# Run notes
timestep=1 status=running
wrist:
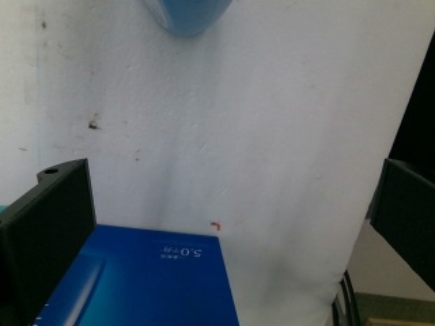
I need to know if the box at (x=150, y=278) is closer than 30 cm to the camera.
Yes
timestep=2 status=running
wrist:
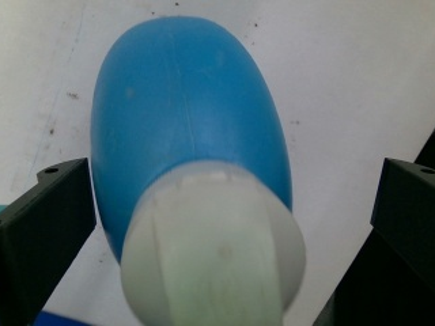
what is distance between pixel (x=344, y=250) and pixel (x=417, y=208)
Around 22.8 cm
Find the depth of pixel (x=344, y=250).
Around 28.7 cm
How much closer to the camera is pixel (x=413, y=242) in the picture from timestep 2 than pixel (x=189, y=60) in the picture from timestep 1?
13.7 cm
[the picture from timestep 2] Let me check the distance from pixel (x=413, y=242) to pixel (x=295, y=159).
Around 17.4 cm
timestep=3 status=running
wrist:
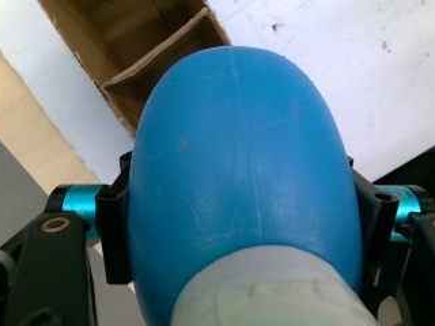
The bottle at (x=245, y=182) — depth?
Around 7.1 cm
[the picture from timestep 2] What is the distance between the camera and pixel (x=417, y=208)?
Around 8.2 cm
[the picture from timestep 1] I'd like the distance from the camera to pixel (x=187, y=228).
Around 26.7 cm
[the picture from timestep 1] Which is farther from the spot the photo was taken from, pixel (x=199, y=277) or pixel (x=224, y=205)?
Pixel (x=224, y=205)
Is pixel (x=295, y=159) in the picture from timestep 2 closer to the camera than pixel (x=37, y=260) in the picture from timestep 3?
No
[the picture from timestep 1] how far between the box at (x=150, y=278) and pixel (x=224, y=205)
Around 9.2 cm
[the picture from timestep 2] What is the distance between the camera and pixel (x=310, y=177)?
Around 26.2 cm
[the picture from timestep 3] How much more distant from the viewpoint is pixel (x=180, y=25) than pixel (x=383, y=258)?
Around 27.0 cm
